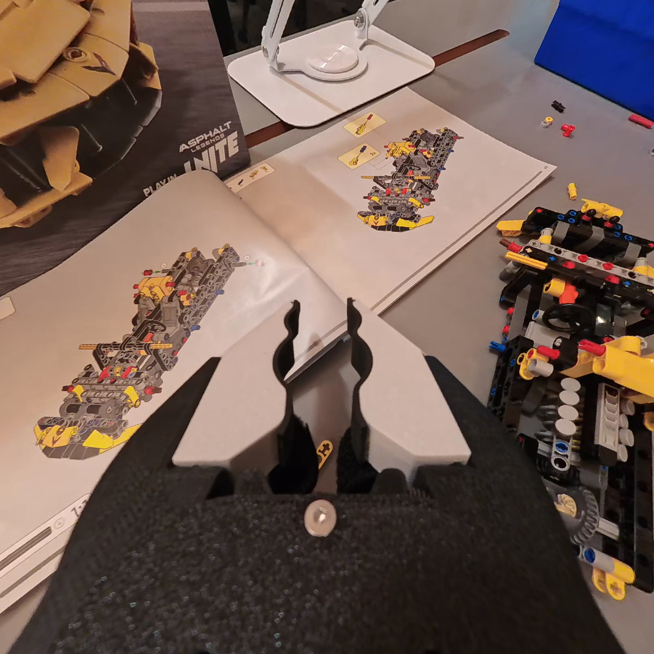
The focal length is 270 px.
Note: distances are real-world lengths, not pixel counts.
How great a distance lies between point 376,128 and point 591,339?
273mm

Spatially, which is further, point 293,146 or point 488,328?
point 293,146

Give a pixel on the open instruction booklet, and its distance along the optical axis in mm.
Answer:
(318, 219), 237 mm

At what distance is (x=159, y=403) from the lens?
17.1 cm

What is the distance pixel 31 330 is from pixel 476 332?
0.31m

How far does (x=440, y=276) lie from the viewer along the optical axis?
219mm

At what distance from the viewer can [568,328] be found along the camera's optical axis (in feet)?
0.55

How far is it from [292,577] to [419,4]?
2.201 ft

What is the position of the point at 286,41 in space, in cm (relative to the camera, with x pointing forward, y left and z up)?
(36.2, 5.3, 37.7)

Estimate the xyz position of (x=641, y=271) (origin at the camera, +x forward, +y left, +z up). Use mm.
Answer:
(189, -217, 38)

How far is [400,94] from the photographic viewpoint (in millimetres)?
317

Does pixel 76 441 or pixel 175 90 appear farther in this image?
pixel 175 90

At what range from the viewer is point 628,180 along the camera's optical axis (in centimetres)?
26.5

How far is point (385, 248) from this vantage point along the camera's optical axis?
224 millimetres

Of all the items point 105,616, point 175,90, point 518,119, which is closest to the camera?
point 105,616

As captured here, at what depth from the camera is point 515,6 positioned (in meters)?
0.42

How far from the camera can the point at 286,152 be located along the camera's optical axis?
0.27 meters

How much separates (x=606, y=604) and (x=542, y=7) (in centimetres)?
71.8
